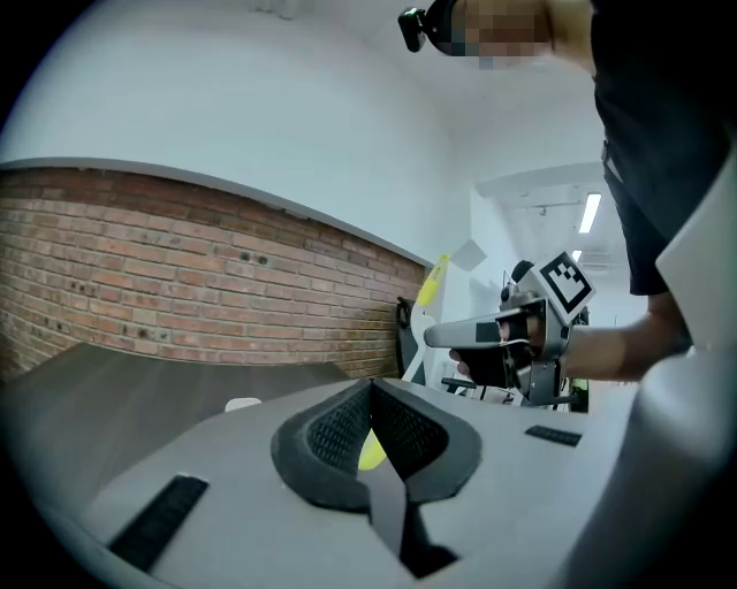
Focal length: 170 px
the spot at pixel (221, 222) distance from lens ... 20.6 in
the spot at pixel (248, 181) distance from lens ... 18.2 in
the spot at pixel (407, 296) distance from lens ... 47.1 in
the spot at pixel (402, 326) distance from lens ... 32.1 in
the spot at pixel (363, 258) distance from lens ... 37.5 in
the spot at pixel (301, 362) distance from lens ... 29.7 in
